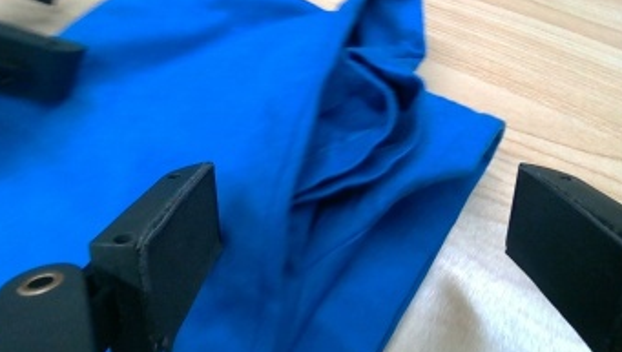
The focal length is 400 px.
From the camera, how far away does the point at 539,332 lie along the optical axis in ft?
0.364

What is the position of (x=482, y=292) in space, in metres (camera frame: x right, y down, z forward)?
(0.051, 0.035, 0.118)

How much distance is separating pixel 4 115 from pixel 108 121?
3.6 centimetres

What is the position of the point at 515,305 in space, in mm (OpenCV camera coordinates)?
(60, 38, 115)

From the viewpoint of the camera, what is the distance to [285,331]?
0.094 metres

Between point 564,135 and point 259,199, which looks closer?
point 259,199

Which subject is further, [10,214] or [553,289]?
[10,214]

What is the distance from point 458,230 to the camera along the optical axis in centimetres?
12.0

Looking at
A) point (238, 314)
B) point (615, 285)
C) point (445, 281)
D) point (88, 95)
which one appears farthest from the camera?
point (88, 95)

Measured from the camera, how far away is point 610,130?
0.479ft

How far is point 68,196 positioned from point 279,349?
0.073m

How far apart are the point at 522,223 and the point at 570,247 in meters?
0.014

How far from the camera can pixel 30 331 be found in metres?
0.054

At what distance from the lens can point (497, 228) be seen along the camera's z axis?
5.03 inches

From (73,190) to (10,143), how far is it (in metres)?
0.033

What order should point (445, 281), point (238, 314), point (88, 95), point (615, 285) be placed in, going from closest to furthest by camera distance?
1. point (615, 285)
2. point (238, 314)
3. point (445, 281)
4. point (88, 95)

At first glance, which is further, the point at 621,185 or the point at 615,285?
the point at 621,185

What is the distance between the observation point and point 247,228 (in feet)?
0.342

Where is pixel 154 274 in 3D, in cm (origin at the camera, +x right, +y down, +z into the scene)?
(-2.6, 1.6, 6.8)

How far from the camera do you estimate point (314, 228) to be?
11.1 centimetres

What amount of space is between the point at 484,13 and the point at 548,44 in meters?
0.033

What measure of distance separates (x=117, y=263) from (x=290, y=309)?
0.044m

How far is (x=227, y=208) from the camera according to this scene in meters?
0.110
